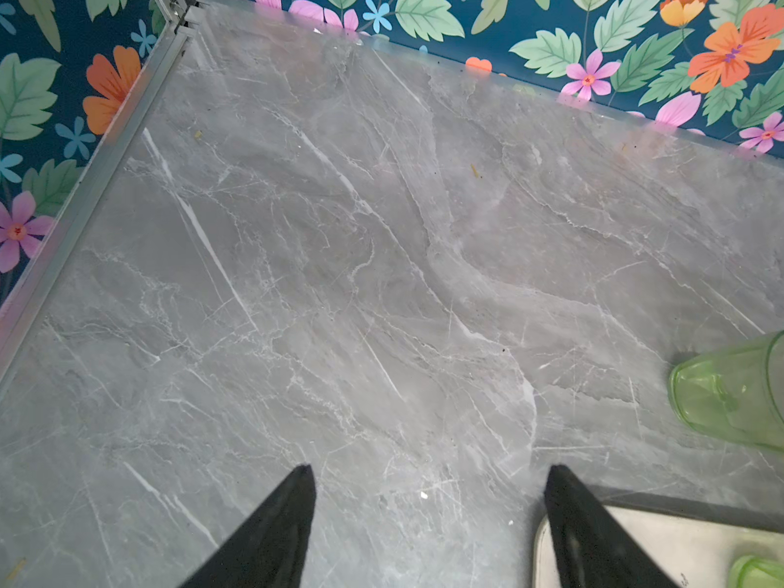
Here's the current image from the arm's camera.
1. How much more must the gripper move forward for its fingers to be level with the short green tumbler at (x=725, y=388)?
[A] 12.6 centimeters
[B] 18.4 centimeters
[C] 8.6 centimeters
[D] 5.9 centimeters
A
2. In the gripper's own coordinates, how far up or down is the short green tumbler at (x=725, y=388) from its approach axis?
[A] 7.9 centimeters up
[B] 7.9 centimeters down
B
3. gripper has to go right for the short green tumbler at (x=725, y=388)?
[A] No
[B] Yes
B
